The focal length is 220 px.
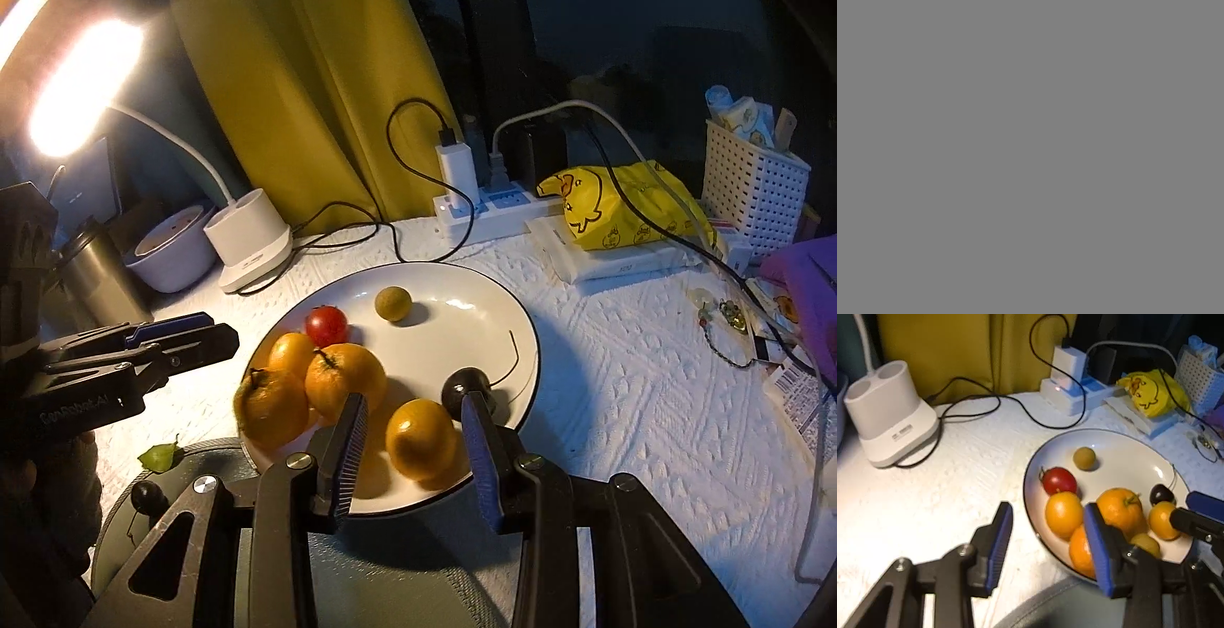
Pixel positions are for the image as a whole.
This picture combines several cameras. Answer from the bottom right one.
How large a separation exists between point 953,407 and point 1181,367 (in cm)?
44.4

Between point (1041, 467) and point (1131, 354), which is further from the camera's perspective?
point (1131, 354)

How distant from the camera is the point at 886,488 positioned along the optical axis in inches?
7.59

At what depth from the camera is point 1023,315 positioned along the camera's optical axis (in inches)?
8.97

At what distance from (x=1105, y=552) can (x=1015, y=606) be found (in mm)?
107

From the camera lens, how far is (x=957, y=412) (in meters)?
0.284

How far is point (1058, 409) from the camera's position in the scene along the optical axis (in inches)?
12.23

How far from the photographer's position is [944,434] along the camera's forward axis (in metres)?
0.253

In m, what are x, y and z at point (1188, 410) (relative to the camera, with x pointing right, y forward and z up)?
(0.277, 0.301, 0.102)

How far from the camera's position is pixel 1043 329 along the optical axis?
0.249 m

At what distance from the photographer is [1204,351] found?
0.272m

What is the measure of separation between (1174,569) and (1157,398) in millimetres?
287

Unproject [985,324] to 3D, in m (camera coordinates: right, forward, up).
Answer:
(-0.057, 0.215, 0.172)

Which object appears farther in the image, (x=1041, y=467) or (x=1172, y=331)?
(x=1172, y=331)

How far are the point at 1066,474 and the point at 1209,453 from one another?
285 millimetres

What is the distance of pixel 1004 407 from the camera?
30.3cm

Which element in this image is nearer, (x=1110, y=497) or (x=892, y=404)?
(x=1110, y=497)
